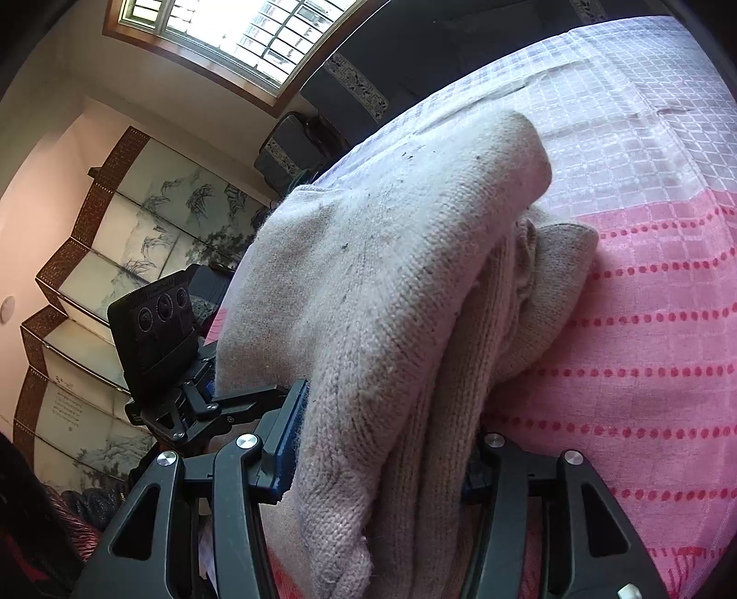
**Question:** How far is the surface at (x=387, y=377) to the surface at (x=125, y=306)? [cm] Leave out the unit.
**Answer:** 16.8

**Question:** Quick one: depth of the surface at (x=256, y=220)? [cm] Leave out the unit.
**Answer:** 194.5

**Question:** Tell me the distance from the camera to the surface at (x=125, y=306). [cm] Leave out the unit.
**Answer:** 12.9

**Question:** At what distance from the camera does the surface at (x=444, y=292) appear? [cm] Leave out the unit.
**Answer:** 7.0

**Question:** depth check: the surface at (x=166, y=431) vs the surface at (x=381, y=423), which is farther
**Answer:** surface at (x=166, y=431)

